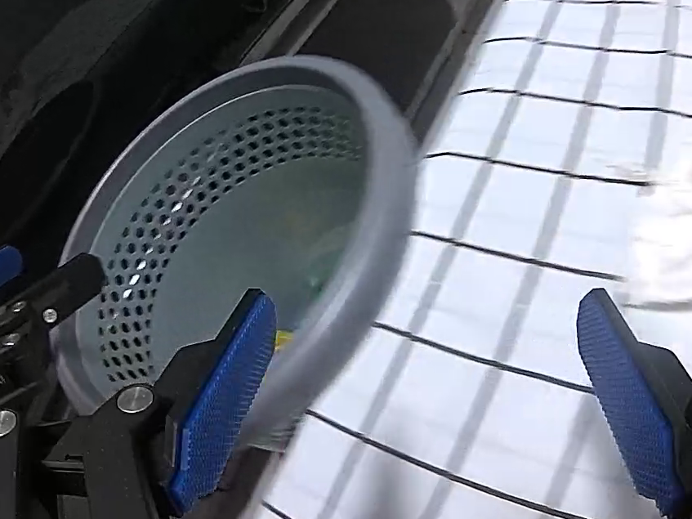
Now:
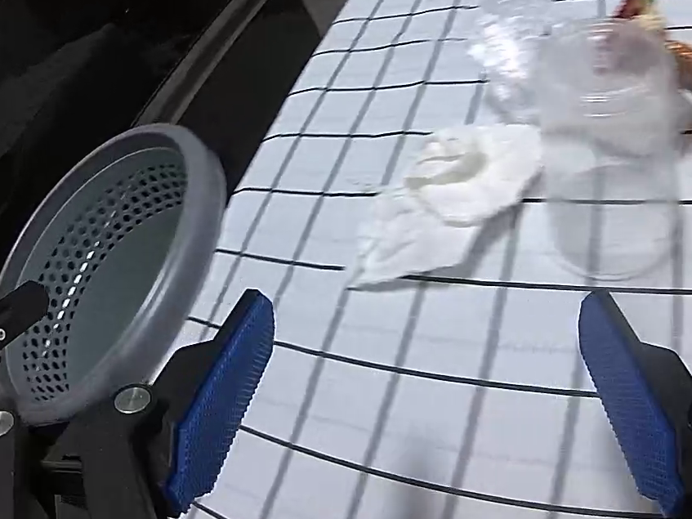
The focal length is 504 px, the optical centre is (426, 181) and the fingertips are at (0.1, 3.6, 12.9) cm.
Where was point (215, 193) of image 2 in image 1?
[404, 152]
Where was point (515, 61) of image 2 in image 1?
out of view
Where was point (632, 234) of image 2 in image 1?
out of view
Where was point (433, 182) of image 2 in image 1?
out of view
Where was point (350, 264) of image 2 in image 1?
[626, 273]
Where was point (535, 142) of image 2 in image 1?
out of view
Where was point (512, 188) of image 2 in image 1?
out of view
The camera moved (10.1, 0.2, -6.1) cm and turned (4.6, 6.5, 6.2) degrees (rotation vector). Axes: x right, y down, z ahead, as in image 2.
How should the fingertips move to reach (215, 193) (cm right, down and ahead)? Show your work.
In image 1: (404, 152)
Lens distortion: too large to triangulate
Depth ≈ 30.8 cm
Right of the camera ≈ -13.8 cm
Down from the camera ≈ 0.8 cm
Offset = (right, down, depth) − fingertips = (-13.8, 0.8, 30.8) − (0.1, 3.6, 12.9) = (-13.9, -2.8, 17.9) cm
Between the fingers? no
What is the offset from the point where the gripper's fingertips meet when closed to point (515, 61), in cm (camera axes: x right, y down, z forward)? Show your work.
In image 1: out of view, so can't triangulate
Depth ≈ 27.2 cm
Right of the camera ≈ 4.9 cm
Down from the camera ≈ -6.7 cm
Offset = (right, down, depth) − fingertips = (4.9, -6.7, 27.2) − (0.1, 3.6, 12.9) = (4.8, -10.3, 14.3) cm
Between the fingers? no
